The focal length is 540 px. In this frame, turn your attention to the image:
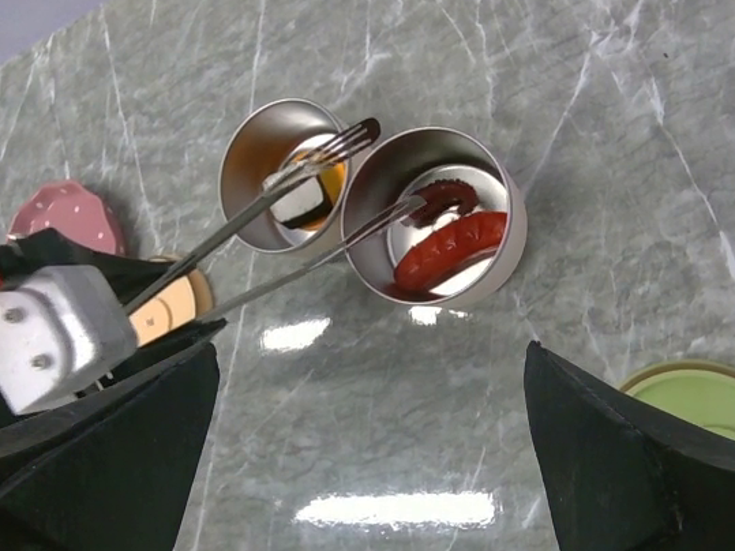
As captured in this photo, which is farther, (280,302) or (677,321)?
(280,302)

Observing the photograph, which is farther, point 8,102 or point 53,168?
point 8,102

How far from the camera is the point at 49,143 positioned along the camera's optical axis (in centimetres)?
63.6

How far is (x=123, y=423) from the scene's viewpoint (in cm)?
9.9

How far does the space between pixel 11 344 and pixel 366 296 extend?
262mm

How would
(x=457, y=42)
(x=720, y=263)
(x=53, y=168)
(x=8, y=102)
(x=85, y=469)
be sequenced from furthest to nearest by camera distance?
(x=8, y=102) > (x=53, y=168) > (x=457, y=42) > (x=720, y=263) > (x=85, y=469)

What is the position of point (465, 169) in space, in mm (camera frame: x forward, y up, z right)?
(387, 76, 71)

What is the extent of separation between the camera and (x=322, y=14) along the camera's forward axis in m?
0.474

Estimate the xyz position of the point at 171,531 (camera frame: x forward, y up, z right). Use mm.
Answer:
(119, -57, -44)

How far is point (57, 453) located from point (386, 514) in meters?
0.360

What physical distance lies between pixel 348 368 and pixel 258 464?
0.121 meters

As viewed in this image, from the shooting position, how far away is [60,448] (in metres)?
0.081

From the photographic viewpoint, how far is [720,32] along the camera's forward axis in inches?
13.02

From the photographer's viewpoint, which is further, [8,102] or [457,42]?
[8,102]

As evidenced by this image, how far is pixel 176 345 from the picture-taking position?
30.4 centimetres

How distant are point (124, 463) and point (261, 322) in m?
0.375

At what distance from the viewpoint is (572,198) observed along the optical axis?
0.362 meters

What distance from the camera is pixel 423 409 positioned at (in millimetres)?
395

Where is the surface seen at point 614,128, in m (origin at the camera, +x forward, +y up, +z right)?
(0.354, 0.098, 0.165)

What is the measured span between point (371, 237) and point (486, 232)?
3.35 inches

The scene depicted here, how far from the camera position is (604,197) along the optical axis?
0.352 meters

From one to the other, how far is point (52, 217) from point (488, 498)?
21.27 inches

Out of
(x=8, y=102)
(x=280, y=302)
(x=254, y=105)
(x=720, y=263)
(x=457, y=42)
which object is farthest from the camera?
(x=8, y=102)
